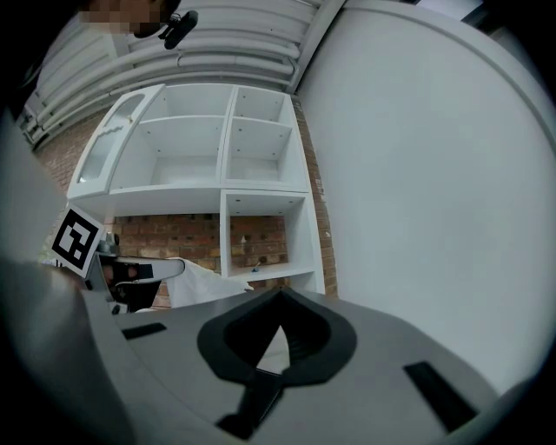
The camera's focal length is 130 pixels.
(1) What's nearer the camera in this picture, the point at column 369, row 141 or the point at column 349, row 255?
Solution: point at column 369, row 141
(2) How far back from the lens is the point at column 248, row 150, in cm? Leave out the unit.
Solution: 60.5
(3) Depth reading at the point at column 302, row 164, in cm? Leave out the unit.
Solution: 45.3
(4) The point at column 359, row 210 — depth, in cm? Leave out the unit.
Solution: 58.5
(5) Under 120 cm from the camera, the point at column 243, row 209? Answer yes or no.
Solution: yes
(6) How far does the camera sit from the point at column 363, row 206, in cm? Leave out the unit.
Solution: 55.7
